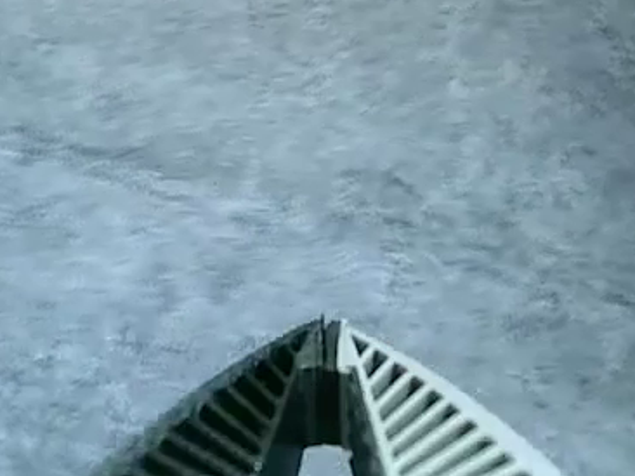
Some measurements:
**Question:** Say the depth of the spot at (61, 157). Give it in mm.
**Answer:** 202 mm

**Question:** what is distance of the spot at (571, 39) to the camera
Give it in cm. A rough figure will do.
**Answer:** 21 cm

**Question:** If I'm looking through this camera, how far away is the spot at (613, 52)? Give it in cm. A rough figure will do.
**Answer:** 21 cm

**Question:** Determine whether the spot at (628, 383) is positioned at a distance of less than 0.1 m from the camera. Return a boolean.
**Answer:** False

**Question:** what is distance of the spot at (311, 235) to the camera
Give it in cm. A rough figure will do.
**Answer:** 19 cm

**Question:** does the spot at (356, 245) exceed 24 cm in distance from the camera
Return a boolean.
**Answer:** False

